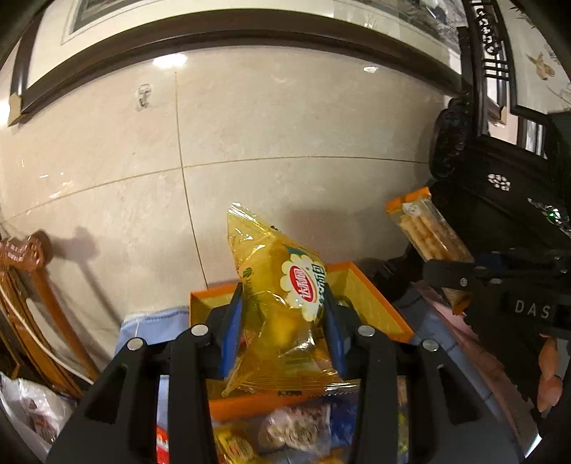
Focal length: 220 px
Prompt: How far does point x=218, y=136 lie from the point of view of this shot (m)?
Response: 0.306

Prompt: Estimate the depth separation of point x=413, y=162 relative to point x=340, y=344. Answer in m.
Response: 0.344

Prompt: What depth does the camera see point x=230, y=412 at (m)?
Response: 0.224

Prompt: How far apart are point x=218, y=136 and point x=445, y=233 in real space, point to point (m)?
Response: 0.320

Prompt: depth check: point x=107, y=131 vs point x=445, y=233, which is farther
Response: point x=107, y=131

Prompt: Depth estimate for point x=362, y=173, please. Answer in m.
Response: 0.400

Prompt: Give the 3D distance separating point x=107, y=131 and point x=230, y=412. Answer in m.
Response: 0.465

